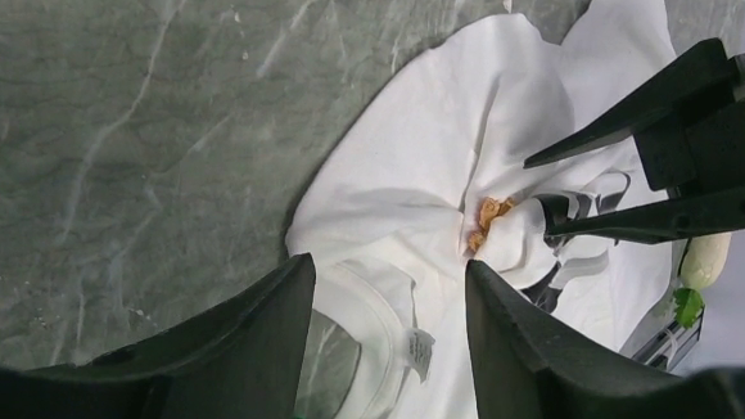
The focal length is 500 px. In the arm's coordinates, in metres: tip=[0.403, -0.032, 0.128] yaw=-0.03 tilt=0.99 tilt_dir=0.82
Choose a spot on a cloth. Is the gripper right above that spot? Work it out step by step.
Cloth: at (442, 142)
Spot straight below the gripper: (220, 209)
Gap right in the picture ~ 0.140 m
Gap up in the picture ~ 0.025 m
Picture right, in the arm's axes = (cos(yaw), sin(yaw)) = (cos(-0.03), sin(-0.03)) = (1.000, -0.030)
Picture up, in the arm's axes = (-sin(yaw), cos(yaw)) = (0.030, 1.000)
Move = gap right * picture right + gap up * picture up = 0.140 * (1.000, -0.030) + 0.025 * (0.030, 1.000) = (0.141, 0.021) m
New position = tip + move = (0.403, -0.032) + (0.141, 0.021) = (0.544, -0.011) m
Length of the move = sqrt(0.141**2 + 0.021**2) = 0.143 m
Lined up (within 0.02 m)? 0.143 >= 0.02, so no
